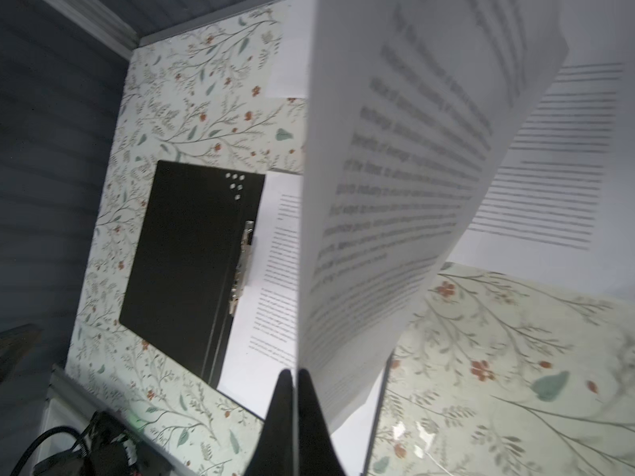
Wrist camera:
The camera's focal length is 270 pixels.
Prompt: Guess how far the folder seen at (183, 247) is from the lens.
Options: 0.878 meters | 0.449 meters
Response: 0.449 meters

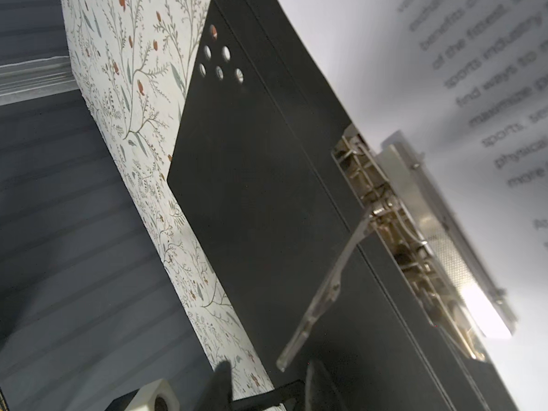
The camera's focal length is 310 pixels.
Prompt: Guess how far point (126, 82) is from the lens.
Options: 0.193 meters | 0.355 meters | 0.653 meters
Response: 0.355 meters

